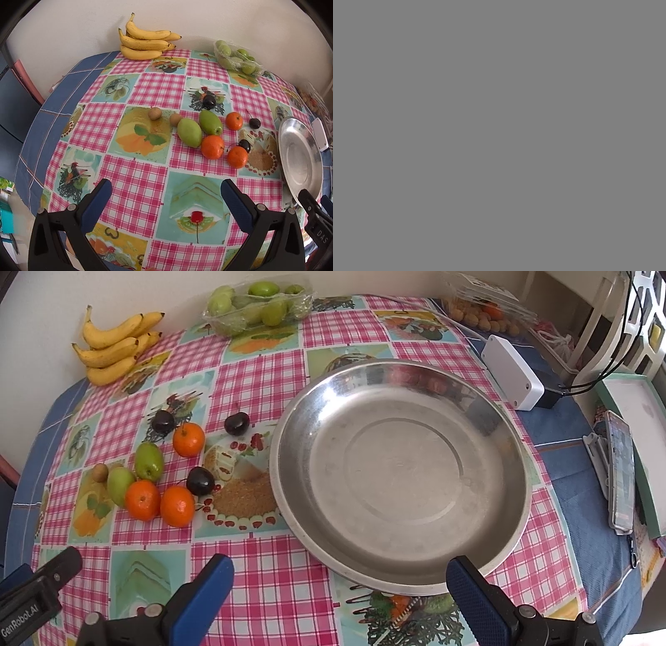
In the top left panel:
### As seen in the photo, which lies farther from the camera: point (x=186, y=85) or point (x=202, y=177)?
Point (x=186, y=85)

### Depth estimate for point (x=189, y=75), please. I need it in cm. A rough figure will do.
~31 cm

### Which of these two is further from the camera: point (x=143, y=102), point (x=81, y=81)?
Point (x=81, y=81)

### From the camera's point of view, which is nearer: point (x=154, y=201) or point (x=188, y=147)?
Point (x=154, y=201)

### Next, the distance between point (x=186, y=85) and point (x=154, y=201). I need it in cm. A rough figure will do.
~27 cm

